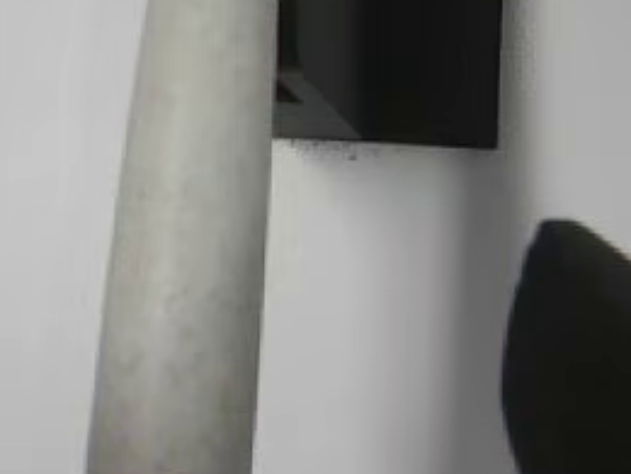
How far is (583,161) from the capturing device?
0.27 m

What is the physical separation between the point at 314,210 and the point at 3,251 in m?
0.08

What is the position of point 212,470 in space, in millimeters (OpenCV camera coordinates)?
(-11, 25, 135)

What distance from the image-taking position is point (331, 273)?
27.6 cm

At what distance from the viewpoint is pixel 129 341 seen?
13.3 centimetres

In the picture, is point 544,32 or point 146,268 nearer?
point 146,268

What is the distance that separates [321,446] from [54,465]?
0.06 metres

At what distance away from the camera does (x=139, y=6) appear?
280 mm

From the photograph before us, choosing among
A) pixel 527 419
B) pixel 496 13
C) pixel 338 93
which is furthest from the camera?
pixel 496 13

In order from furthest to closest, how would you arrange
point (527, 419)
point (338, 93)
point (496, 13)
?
point (496, 13)
point (338, 93)
point (527, 419)

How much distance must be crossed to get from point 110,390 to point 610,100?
0.17 metres

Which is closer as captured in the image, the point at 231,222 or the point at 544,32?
the point at 231,222

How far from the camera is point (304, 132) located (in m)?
0.26

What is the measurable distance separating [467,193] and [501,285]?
21 mm

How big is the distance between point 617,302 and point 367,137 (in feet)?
0.56

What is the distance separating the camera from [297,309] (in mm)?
277

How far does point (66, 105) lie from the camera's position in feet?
0.93

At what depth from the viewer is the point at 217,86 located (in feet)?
0.45

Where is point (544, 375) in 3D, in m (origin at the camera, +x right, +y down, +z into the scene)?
(0.021, 0.012, 0.117)

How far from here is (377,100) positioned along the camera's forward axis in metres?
0.27

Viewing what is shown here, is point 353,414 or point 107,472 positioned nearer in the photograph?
point 107,472

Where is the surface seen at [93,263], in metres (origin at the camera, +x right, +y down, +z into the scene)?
(-0.053, 0.007, 0.283)
